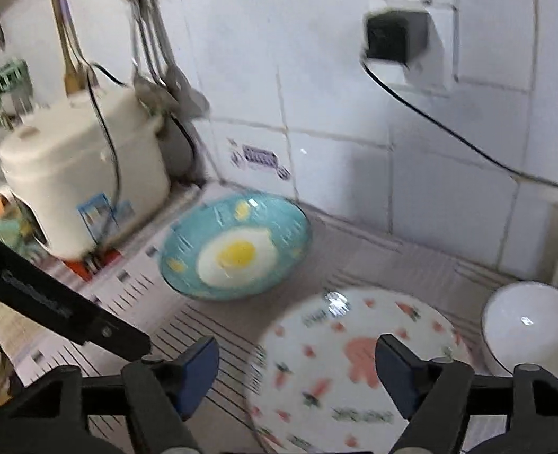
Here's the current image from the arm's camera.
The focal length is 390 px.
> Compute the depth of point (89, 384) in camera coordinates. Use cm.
8.0
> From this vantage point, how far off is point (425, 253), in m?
0.462
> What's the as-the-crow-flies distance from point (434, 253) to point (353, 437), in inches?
10.2
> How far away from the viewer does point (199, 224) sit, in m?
0.553
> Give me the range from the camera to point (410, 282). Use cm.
43.1
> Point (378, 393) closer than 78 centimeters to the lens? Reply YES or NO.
YES.
